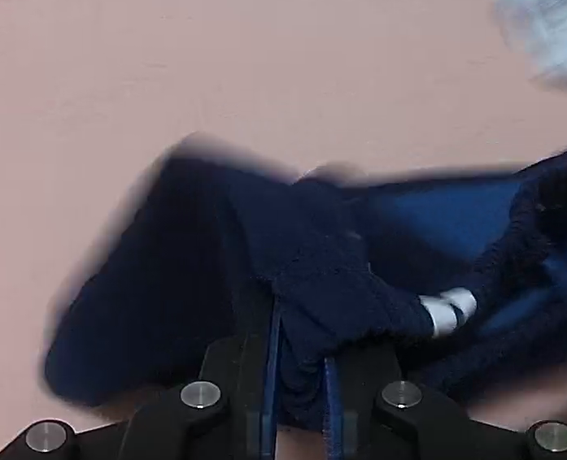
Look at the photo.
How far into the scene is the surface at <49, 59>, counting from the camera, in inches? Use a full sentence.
The camera sees the surface at <49, 59> at a depth of 13.6 in.
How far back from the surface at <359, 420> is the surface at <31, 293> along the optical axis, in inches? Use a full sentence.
Along the depth axis, the surface at <31, 293> lies beyond the surface at <359, 420> by 7.0 in.
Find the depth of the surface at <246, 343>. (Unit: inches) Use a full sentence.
The surface at <246, 343> sits 3.7 in from the camera.
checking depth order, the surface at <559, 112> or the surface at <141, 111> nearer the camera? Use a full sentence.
Comparing the surface at <559, 112> and the surface at <141, 111>, the smaller distance from the camera belongs to the surface at <141, 111>.
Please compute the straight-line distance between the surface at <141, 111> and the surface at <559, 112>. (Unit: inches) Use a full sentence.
The straight-line distance between the surface at <141, 111> and the surface at <559, 112> is 14.4 in.
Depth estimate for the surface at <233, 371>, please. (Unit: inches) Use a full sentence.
The estimated depth of the surface at <233, 371> from the camera is 3.5 in.
